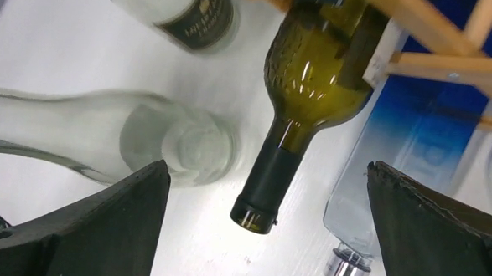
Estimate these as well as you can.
(1) If the camera panned right, would the wine bottle at [333, 26]'s distance from the centre of the view grow?
Solution: no
(2) Which way, right or left, should you tell someone standing in front of the camera and facing it to turn so the wine bottle at [333, 26] is straight ahead?
Solution: left
